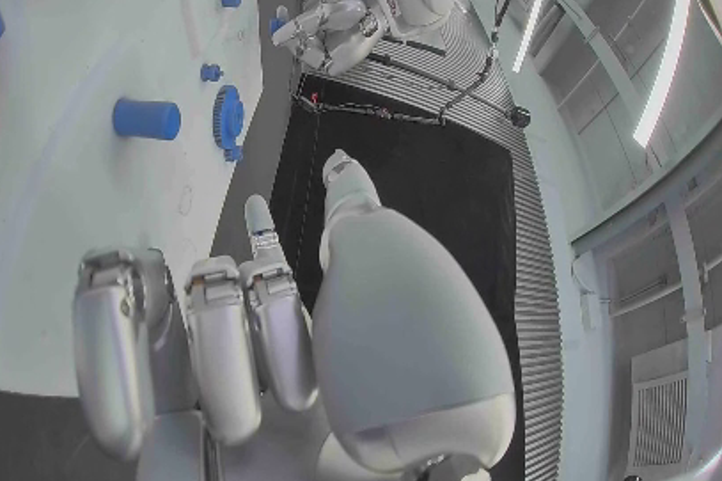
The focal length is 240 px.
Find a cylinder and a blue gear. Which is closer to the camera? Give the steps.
Cylinder: at (146, 119), depth ~ 9.0 cm
Blue gear: at (229, 114), depth ~ 24.3 cm
Compare the depths: 9.0 < 24.3
Closer to the camera: cylinder
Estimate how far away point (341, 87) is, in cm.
104.8
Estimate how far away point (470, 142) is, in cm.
121.4
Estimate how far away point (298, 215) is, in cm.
94.3
